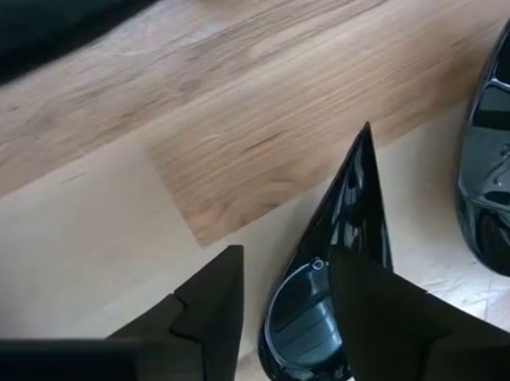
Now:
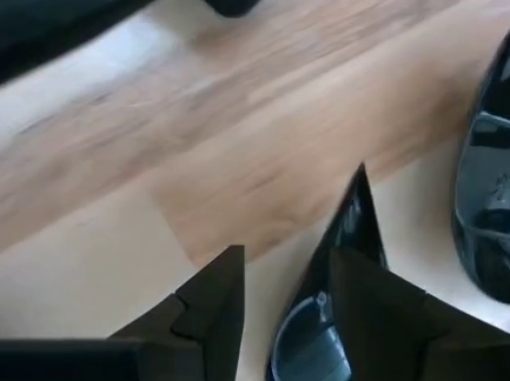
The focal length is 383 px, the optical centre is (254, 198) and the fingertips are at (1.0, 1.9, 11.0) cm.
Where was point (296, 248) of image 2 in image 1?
[294, 211]
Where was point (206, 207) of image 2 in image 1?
[203, 165]
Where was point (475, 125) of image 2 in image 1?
[483, 92]
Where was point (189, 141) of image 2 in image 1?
[187, 95]
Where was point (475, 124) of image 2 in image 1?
[483, 90]
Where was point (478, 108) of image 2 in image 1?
[490, 73]
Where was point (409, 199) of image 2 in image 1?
[413, 166]
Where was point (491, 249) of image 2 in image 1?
[492, 222]
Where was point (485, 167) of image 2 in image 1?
[491, 137]
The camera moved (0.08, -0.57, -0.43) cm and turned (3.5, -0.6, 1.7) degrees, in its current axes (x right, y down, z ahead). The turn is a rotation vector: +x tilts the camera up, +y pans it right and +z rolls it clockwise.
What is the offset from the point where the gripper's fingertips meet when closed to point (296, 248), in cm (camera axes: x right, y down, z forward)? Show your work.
Match in image 1: (294, 211)
Lens distortion: small
With the camera's turn undone = (294, 211) rotated by (-3.5, 0.6, -1.7) degrees = (299, 233)
Shift in y = 233 − 248 = -15 px
Pixels from centre = 233 − 198 = 35 px
Depth = (focal length × move down − pixels from centre × move ahead) ÷ shift = (383 × (-0.57) − 35 × (-0.43)) ÷ (-15) = (-218.31 − (-15.05)) ÷ (-15) = -203.26 ÷ (-15) = 13.6 cm
Right of the camera = (x − centre x) × depth ÷ focal length = (296 − 254) × 13.6 ÷ 383 = 1.5 cm
Down from the camera = (y − centre y) × depth ÷ focal length = (248 − 198) × 13.6 ÷ 383 = 1.8 cm
Offset = (right, down, depth) − fingertips = (1.5, 1.8, 13.6) − (1.0, 1.9, 11.0) = (0.5, -0.1, 2.6) cm
Between the fingers? no
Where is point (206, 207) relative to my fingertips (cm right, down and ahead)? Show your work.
Match in image 1: (203, 165)
Lens distortion: small
With the camera's turn undone = (203, 165) rotated by (-3.5, 0.6, -1.7) degrees = (207, 190)
Shift in y = 190 − 207 = -17 px
Pixels from centre = 190 − 198 = -8 px
Depth = (focal length × move down − pixels from centre × move ahead) ÷ shift = (383 × (-0.57) − (-8) × (-0.43)) ÷ (-17) = (-218.31 − 3.44) ÷ (-17) = -221.75 ÷ (-17) = 13.0 cm
Right of the camera = (x − centre x) × depth ÷ focal length = (206 − 254) × 13.0 ÷ 383 = -1.6 cm
Down from the camera = (y − centre y) × depth ÷ focal length = (207 − 198) × 13.0 ÷ 383 = 0.3 cm
Offset = (right, down, depth) − fingertips = (-1.6, 0.3, 13.0) − (1.0, 1.9, 11.0) = (-2.6, -1.6, 2.0) cm
Between the fingers? no
